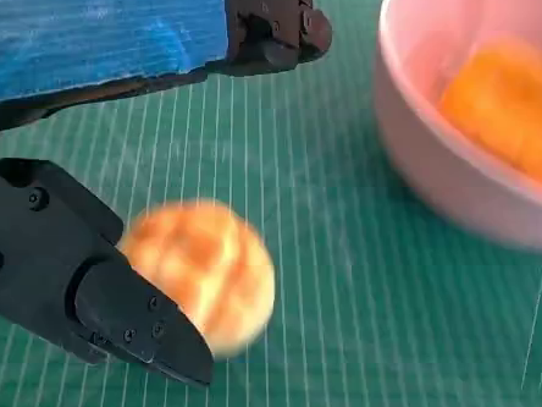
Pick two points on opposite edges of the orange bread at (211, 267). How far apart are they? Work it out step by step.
True span ≈ 7.5 cm
Endpoints: (158, 209), (264, 325)
Span in the image = √((264 - 158)² + (325 - 209)²) = 157 px
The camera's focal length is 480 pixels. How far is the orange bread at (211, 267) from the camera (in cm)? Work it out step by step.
Distance = focal length · true span / span in the image = 480 · 7.5 / 157 = 22.9 cm
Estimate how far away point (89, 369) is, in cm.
22.6
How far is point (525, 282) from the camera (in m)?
0.27
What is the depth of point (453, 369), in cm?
24.2
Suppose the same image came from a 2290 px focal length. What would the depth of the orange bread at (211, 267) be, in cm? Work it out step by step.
Distance = focal length · true span / span in the image = 2290 · 7.5 / 157 = 109.4 cm
